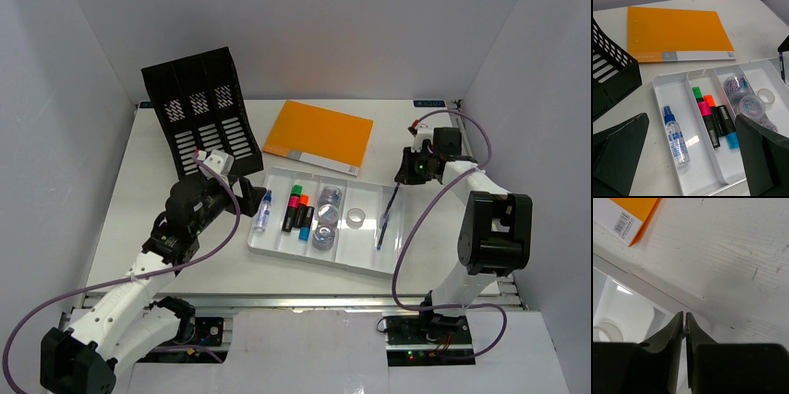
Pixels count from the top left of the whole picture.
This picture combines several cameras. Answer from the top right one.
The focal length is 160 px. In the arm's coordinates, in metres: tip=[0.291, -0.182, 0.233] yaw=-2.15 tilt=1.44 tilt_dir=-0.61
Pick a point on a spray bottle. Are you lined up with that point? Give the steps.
Spray bottle: at (676, 136)
Spot straight below the gripper: (674, 158)
Error right in the picture ~ -0.001 m
Error up in the picture ~ 0.042 m
Picture right, in the arm's axes = (cos(yaw), sin(yaw)) = (cos(-2.15), sin(-2.15)) = (-0.547, -0.837)
Picture up, in the arm's axes = (-sin(yaw), cos(yaw)) = (0.837, -0.547)
Move = error right * picture right + error up * picture up = -0.001 * (-0.547, -0.837) + 0.042 * (0.837, -0.547) = (0.036, -0.022) m
Target = tip + move = (0.291, -0.182) + (0.036, -0.022) = (0.327, -0.204) m
Length of the move = sqrt(0.036**2 + (-0.022)**2) = 0.042 m
Lined up (within 0.02 m)? 0.042 >= 0.02, so no
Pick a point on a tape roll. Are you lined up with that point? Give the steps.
Tape roll: at (766, 96)
Spot straight below the gripper: (674, 158)
Error right in the picture ~ 0.245 m
Error up in the picture ~ 0.181 m
Picture right, in the arm's axes = (cos(yaw), sin(yaw)) = (cos(-2.15), sin(-2.15)) = (-0.547, -0.837)
Picture up, in the arm's axes = (-sin(yaw), cos(yaw)) = (0.837, -0.547)
Move = error right * picture right + error up * picture up = 0.245 * (-0.547, -0.837) + 0.181 * (0.837, -0.547) = (0.017, -0.304) m
Target = tip + move = (0.291, -0.182) + (0.017, -0.304) = (0.308, -0.486) m
Length of the move = sqrt(0.017**2 + (-0.304)**2) = 0.304 m
Lined up (within 0.02 m)? 0.304 >= 0.02, so no
